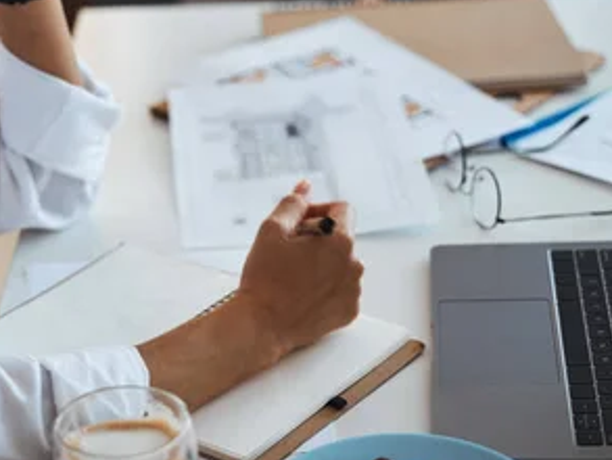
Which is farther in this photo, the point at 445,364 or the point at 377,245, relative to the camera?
the point at 377,245

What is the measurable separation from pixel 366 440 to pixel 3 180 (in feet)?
1.81

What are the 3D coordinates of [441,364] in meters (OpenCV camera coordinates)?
(0.10, 0.10, 1.19)

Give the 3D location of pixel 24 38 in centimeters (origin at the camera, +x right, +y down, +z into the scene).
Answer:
(-27, -18, 147)

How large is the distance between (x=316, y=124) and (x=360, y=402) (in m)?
0.53

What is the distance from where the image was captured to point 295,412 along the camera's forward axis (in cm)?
113

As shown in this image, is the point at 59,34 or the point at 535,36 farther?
the point at 535,36

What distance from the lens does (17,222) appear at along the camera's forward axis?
146cm

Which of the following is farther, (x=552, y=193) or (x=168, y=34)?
(x=168, y=34)

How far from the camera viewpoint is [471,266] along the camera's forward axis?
1344 millimetres

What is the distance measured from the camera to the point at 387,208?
4.80 feet

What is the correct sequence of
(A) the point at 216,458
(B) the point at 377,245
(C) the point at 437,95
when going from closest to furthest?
(A) the point at 216,458 → (B) the point at 377,245 → (C) the point at 437,95

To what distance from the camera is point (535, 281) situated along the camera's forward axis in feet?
4.32

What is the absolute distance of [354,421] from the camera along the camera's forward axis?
113 cm

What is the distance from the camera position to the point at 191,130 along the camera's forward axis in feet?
5.39

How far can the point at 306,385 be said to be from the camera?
45.8 inches

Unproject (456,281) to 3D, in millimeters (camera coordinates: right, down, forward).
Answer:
(125, 43, 1323)

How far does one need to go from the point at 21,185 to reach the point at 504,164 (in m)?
0.48

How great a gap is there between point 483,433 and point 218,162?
554 mm

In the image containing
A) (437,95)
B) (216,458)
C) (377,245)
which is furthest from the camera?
(437,95)

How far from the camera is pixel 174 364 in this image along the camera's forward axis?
113cm

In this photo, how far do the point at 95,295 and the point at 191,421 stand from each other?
0.92 feet

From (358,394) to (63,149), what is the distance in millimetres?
446
